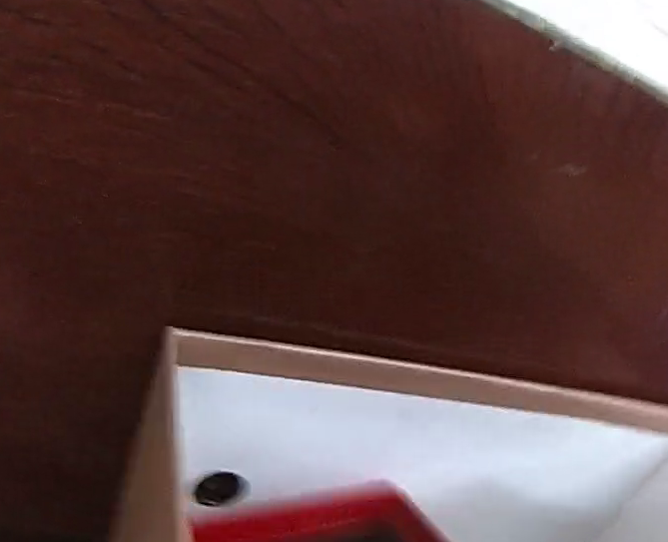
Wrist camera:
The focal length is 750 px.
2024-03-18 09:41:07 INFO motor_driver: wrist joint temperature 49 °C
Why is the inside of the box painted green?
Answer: The inside of the box is white, not green.
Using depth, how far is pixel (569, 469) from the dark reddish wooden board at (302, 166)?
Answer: My estimate is 197mm.
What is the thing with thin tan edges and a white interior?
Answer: An open box
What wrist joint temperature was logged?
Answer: 49 °C
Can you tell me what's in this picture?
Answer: An open box with a white inside holds a red object and has a dark round spot in it, against a dark reddish-brown wood-grain surface with a bright white area in the top right corner.
